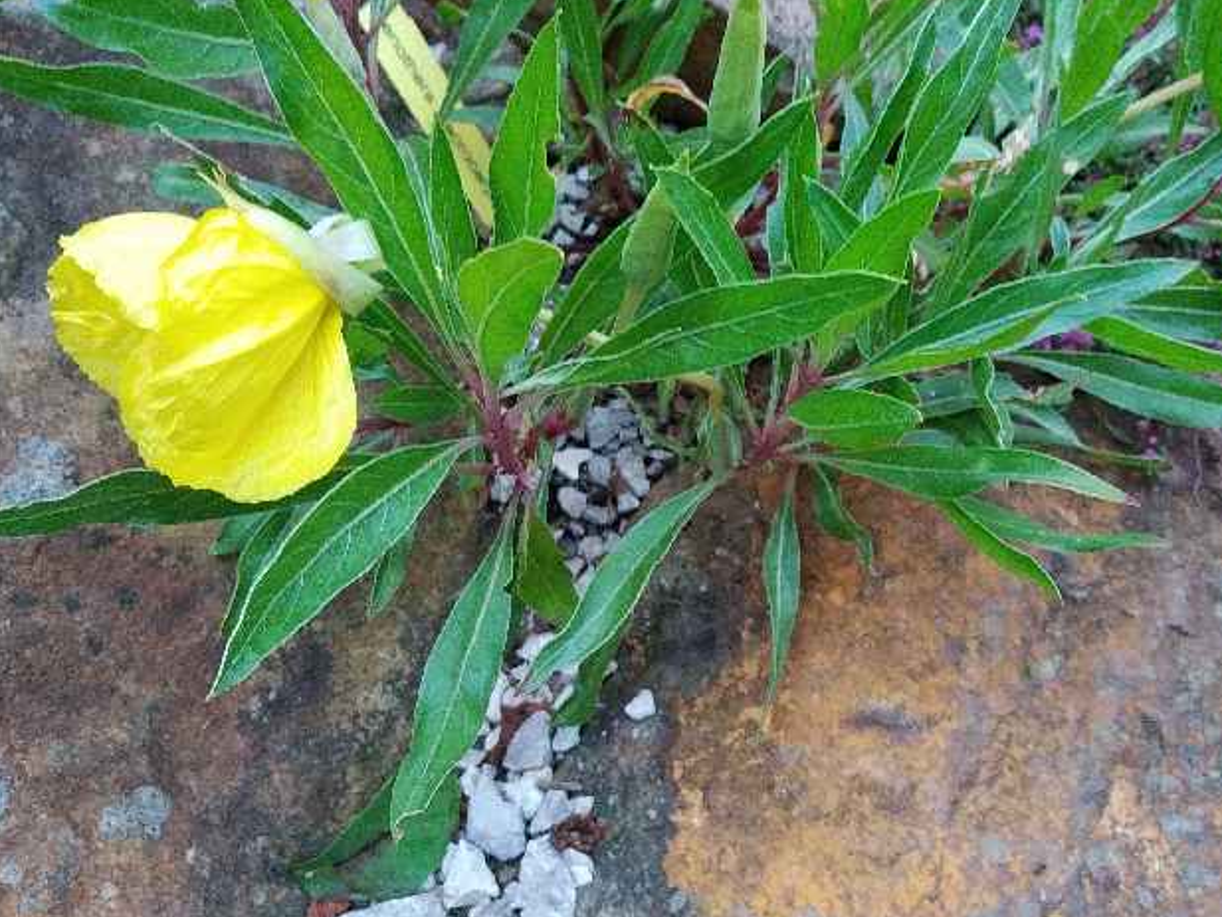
The camera sees the yellow flower @ (x=220, y=339) at a depth of 34 cm.
Depth-wise, the surface at (x=919, y=690) exceeds the lance-shaped leaf @ (x=337, y=125) by 14 cm.
Of the surface at (x=107, y=741) and the surface at (x=686, y=228), the shallower in depth is the surface at (x=686, y=228).
Relative to the camera, the surface at (x=569, y=799) sits at a depth of 50 cm.
The Euclidean distance from the yellow flower @ (x=220, y=339) to the lance-shaped leaf @ (x=337, y=125) measures 6 cm.
